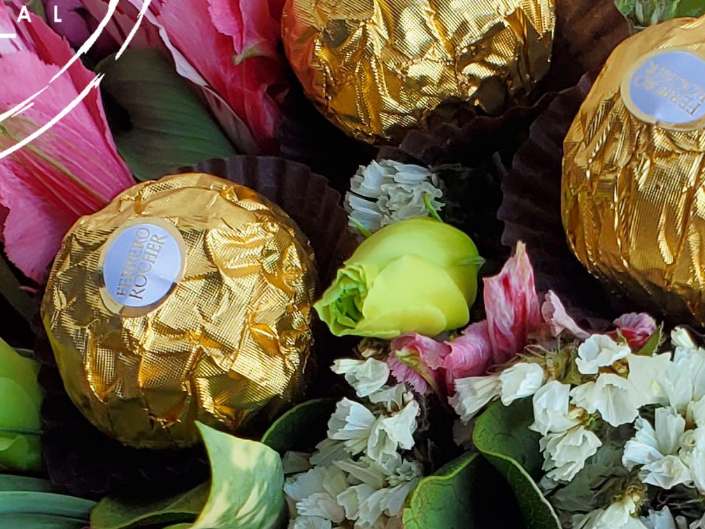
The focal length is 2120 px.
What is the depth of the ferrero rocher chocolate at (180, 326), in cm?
24.9
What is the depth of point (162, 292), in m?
0.233
